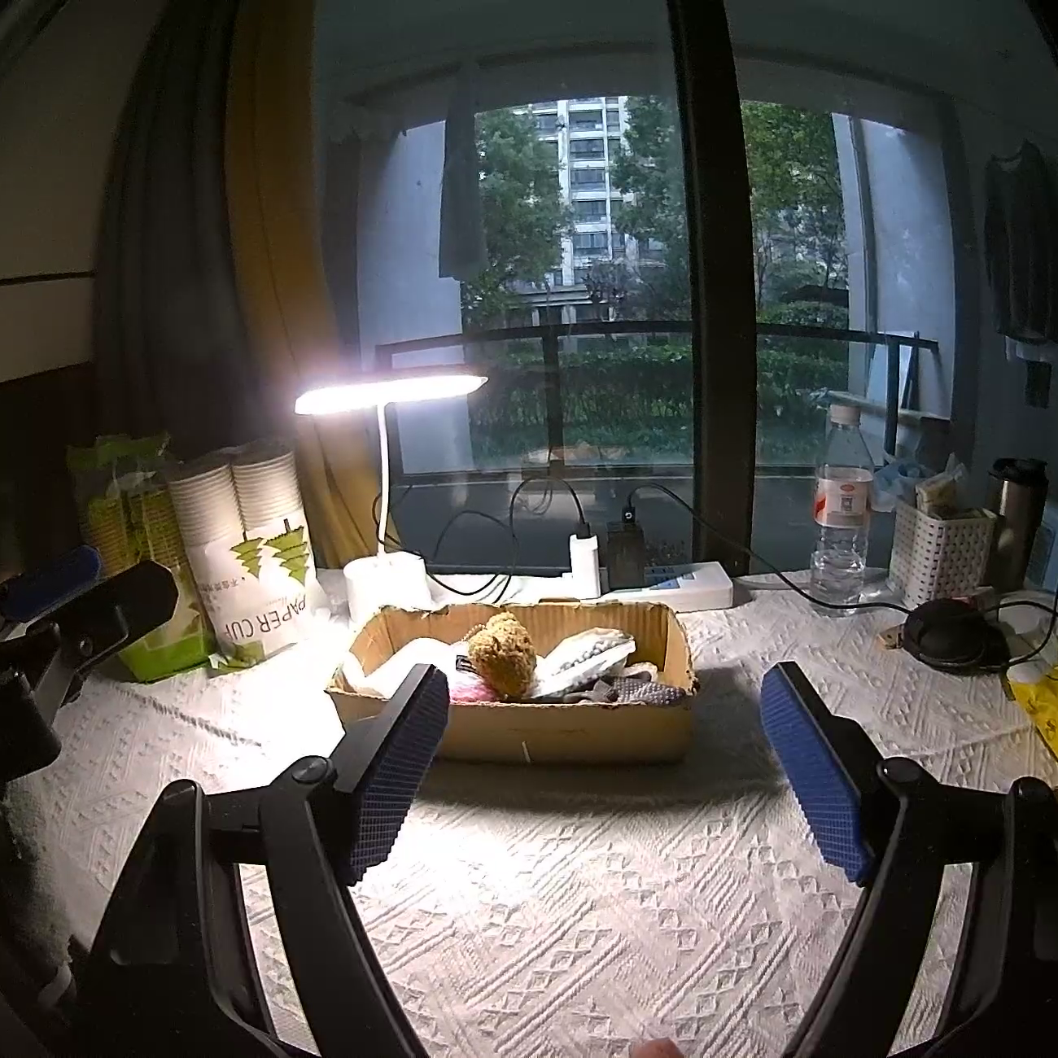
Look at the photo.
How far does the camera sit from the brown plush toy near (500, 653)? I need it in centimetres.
33.5
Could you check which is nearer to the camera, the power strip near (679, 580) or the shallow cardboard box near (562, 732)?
shallow cardboard box
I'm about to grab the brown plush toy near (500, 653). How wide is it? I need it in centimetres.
5.7
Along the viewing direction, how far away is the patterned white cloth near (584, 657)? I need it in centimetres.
35.6
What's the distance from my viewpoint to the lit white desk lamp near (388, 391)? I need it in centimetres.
35.1
